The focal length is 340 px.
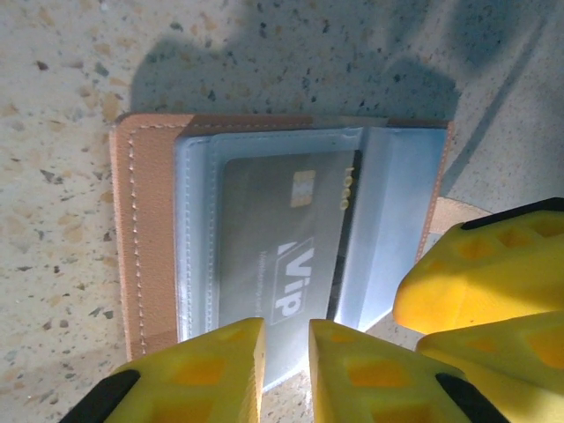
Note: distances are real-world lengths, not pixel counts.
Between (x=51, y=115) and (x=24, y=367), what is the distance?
2.26 inches

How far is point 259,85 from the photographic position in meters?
0.095

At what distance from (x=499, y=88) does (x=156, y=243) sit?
0.727ft

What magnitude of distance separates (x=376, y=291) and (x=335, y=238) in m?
0.051

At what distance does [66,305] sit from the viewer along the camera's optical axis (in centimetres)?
7.9

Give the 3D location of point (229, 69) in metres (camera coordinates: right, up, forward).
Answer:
(-0.013, 0.036, 0.087)

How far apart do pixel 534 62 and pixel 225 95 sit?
24.9 centimetres

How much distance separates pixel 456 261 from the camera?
105 millimetres

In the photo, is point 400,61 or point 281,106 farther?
point 400,61

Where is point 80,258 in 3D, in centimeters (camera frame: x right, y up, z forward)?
(-4.6, -1.1, 7.8)

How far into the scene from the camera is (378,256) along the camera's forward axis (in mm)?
148

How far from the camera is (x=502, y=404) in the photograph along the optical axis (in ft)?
0.232

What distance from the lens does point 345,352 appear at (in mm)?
70

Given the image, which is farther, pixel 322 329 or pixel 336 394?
pixel 322 329

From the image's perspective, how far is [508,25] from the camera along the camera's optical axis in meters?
0.189

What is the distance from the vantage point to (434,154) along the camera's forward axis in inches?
6.30

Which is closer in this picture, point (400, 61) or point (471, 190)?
point (400, 61)

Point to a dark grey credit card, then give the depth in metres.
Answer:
(273, 238), 0.102 metres
